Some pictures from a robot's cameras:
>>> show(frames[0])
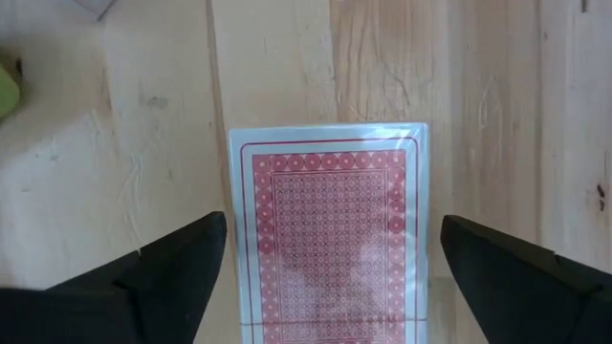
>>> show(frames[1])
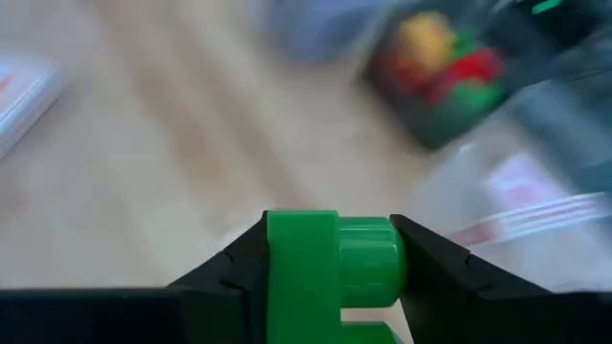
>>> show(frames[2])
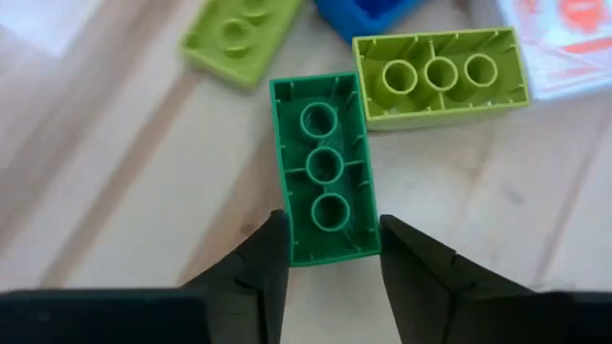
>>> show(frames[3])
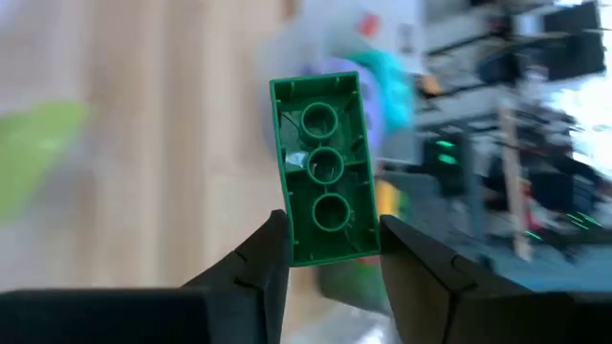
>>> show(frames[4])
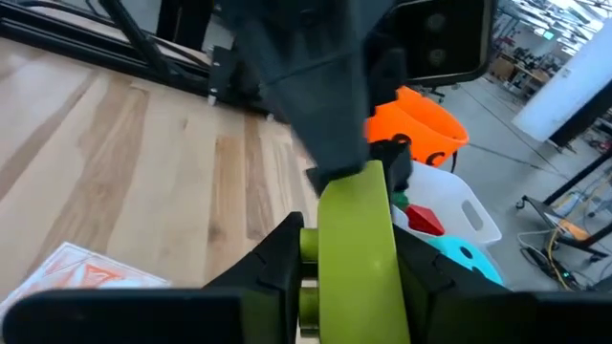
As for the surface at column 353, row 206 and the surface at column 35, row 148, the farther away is the surface at column 35, row 148.
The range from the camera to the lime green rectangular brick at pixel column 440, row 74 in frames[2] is 4.4in.
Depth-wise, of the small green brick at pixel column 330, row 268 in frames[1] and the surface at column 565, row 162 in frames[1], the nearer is the small green brick at pixel column 330, row 268 in frames[1].
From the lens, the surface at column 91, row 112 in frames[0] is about 4.8in away.
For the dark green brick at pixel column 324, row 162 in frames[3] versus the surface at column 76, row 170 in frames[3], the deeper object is the surface at column 76, row 170 in frames[3].
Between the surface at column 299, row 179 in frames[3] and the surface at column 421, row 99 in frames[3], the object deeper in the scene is the surface at column 421, row 99 in frames[3].
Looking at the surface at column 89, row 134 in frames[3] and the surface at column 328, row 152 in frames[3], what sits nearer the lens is the surface at column 328, row 152 in frames[3].
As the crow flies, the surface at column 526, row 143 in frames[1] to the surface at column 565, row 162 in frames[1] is 1.8in.
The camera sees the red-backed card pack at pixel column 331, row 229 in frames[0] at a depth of 4.7in.
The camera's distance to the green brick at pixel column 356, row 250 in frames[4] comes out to 3.0in.
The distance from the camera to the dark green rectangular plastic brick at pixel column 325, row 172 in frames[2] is 4.2in.
